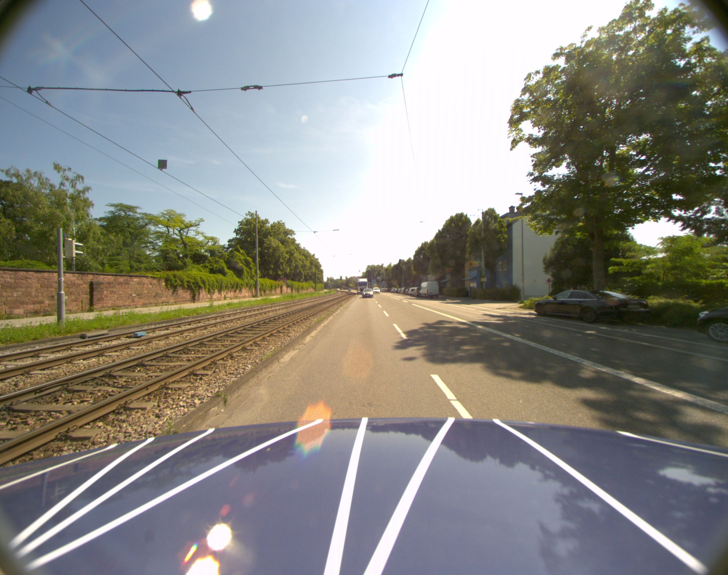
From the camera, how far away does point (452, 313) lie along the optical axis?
49.9ft

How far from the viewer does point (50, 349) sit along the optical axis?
6882 mm

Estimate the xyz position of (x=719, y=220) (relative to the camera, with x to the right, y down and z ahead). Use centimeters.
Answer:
(3084, -609, 2229)

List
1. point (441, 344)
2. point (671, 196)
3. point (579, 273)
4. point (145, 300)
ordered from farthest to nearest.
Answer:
point (579, 273), point (145, 300), point (671, 196), point (441, 344)

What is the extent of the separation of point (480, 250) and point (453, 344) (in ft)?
94.3

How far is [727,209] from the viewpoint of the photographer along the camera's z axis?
77.7 feet

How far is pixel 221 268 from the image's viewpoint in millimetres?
26410

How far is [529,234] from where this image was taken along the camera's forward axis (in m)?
30.8

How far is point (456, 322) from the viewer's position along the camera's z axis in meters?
11.4

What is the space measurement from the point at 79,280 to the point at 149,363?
487 inches

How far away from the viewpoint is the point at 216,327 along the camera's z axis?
10.7 m

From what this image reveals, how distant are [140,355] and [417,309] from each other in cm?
1492

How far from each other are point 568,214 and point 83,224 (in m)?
40.4

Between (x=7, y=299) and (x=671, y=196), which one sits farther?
(x=671, y=196)

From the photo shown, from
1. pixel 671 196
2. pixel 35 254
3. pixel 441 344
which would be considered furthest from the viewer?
pixel 35 254

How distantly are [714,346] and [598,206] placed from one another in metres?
8.56

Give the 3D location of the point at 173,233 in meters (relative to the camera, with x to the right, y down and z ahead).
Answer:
(-29.14, -8.65, 38.89)

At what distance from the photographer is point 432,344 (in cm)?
717

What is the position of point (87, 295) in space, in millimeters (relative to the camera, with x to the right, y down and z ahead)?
(-14443, 276, 13279)

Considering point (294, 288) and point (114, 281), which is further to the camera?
point (294, 288)

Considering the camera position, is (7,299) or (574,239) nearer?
(7,299)

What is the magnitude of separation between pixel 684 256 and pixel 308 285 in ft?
226

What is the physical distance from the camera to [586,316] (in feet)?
37.0
